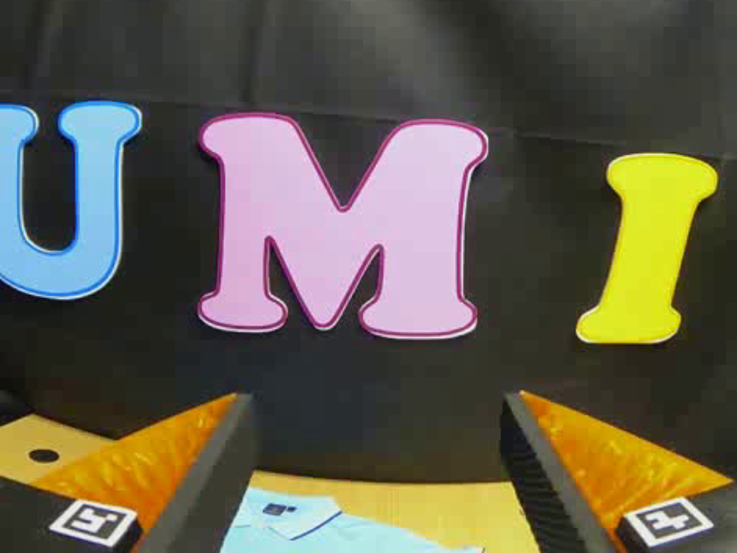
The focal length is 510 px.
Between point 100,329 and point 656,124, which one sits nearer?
point 656,124

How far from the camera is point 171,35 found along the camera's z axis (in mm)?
582

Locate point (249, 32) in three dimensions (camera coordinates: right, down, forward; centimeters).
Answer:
(-16.4, -36.3, 58.1)

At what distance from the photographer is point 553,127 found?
588 mm

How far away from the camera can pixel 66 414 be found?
2.432ft

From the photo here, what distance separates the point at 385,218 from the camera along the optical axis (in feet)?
2.04

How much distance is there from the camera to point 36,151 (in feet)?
2.00

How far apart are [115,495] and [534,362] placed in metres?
0.66

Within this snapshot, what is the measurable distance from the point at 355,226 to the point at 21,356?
616 mm

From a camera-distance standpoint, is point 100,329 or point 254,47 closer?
point 254,47

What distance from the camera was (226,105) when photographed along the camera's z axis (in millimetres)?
602

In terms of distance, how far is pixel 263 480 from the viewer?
742 mm

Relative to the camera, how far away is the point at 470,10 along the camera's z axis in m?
0.57

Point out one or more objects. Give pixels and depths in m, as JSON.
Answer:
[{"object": "collar", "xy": [298, 513], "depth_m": 0.655}]

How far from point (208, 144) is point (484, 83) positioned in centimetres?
37.1

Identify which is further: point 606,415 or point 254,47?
point 606,415

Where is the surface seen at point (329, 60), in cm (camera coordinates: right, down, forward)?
(-5.2, -31.1, 58.5)

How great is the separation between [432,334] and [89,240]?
1.649 ft
